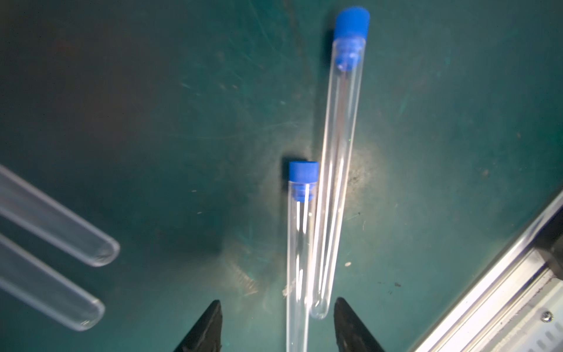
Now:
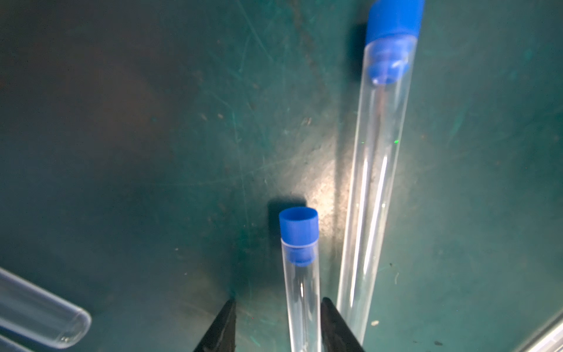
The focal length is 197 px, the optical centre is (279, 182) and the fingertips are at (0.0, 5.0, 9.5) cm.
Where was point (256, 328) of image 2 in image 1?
[253, 264]
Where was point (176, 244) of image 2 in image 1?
[194, 186]
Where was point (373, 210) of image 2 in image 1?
[339, 167]
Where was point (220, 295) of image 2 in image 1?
[226, 233]
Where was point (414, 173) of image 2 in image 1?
[374, 140]
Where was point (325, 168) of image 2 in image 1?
[310, 132]
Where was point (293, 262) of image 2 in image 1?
[297, 200]
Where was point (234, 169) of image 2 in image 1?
[242, 128]
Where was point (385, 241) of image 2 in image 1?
[354, 193]
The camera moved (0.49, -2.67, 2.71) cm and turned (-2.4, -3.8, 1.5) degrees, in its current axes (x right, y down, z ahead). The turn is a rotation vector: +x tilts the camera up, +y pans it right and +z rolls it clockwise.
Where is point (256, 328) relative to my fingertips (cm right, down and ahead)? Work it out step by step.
Same point in image 1: (253, 264)
Lens distortion: small
With the camera's turn undone = (253, 264) rotated by (2.4, 3.8, -1.5) degrees = (269, 254)
Shift in y = 254 - 328 = -74 px
Pixels from centre = 254 - 182 = 72 px
Depth = (focal length * move down - pixels from centre * move ahead) / shift = (197 * (-2.67) - 72 * 2.71) / (-74) = (-525.99 - 195.12) / (-74) = -721.11 / (-74) = 9.7 cm
Right of the camera ≈ -1.1 cm
Down from the camera ≈ 6.7 cm
Offset = (right, down, depth) - fingertips = (-1.1, 6.7, 9.7) - (0.0, 5.0, 9.5) = (-1.1, 1.7, 0.2) cm
Is that point where the fingertips would close? maybe
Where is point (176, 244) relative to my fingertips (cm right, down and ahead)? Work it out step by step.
Same point in image 1: (194, 186)
Lens distortion: small
With the camera's turn undone = (194, 186) rotated by (2.4, 3.8, -1.5) degrees = (209, 180)
Shift in y = 180 - 244 = -64 px
Pixels from centre = 180 - 182 = -2 px
Depth = (focal length * move down - pixels from centre * move ahead) / shift = (197 * (-2.67) - (-2) * 2.71) / (-64) = (-525.99 - (-5.42)) / (-64) = -520.57 / (-64) = 8.1 cm
Right of the camera ≈ -4.3 cm
Down from the camera ≈ 2.4 cm
Offset = (right, down, depth) - fingertips = (-4.3, 2.4, 8.1) - (0.0, 5.0, 9.5) = (-4.3, -2.6, -1.4) cm
Is that point where the fingertips would close? no
